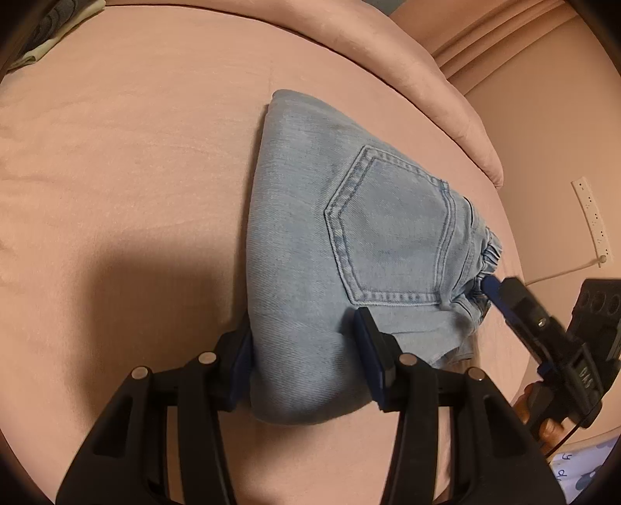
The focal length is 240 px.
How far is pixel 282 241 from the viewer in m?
0.115

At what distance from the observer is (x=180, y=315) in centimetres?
9.8

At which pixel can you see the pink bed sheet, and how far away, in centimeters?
(128, 175), 9.9 centimeters

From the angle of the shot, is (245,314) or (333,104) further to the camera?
(333,104)

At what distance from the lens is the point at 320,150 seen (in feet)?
0.458

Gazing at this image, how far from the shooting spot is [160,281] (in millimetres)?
97

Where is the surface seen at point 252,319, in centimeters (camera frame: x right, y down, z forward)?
(-2.5, 2.8, 9.9)

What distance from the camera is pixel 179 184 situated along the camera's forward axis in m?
0.115

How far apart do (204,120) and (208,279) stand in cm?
11.0

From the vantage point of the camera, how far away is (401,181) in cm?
15.0

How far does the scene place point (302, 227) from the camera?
0.406 ft

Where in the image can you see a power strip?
(592, 218)

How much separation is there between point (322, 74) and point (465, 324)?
0.312 metres

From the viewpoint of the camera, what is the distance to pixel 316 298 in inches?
4.51

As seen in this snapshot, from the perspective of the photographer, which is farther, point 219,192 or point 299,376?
point 219,192

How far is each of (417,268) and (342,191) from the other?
7.2 centimetres

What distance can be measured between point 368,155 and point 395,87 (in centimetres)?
36.4

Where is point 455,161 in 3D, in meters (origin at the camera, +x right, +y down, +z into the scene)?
(0.299, -0.195, 0.407)

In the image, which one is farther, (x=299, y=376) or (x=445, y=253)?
(x=445, y=253)
